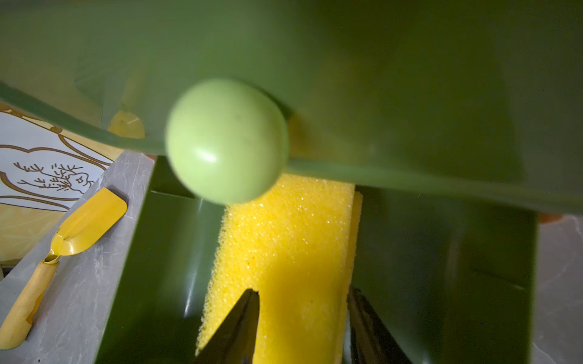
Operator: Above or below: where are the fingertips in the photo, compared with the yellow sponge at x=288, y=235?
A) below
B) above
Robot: A)
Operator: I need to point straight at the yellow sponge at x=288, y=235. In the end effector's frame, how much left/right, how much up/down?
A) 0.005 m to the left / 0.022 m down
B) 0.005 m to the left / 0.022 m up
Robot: B)
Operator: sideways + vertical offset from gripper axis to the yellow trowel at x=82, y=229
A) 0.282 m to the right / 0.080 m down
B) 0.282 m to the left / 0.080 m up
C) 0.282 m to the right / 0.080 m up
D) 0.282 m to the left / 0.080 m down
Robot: D)
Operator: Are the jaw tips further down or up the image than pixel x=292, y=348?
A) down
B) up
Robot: B)
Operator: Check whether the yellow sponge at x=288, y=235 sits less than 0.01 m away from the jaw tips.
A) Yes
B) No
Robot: B)
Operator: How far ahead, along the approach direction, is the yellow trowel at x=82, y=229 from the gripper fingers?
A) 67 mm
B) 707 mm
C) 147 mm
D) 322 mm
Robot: C)
